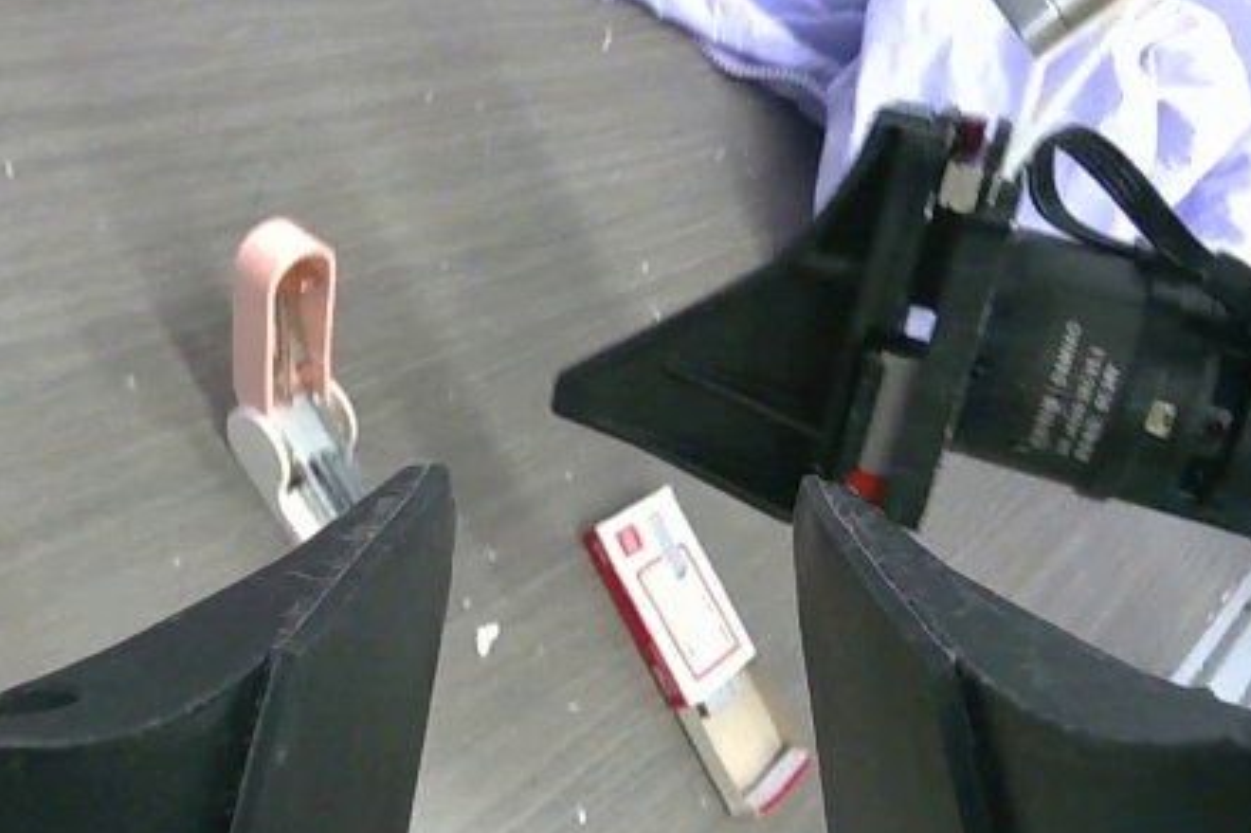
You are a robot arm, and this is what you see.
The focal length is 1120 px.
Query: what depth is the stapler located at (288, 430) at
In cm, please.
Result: 31.6 centimeters.
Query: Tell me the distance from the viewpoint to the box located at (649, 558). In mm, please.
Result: 387 millimeters or so.
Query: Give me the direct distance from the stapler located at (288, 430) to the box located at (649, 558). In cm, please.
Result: About 13.5 centimeters apart.
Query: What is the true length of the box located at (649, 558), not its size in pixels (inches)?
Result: Maybe 4.5 inches.
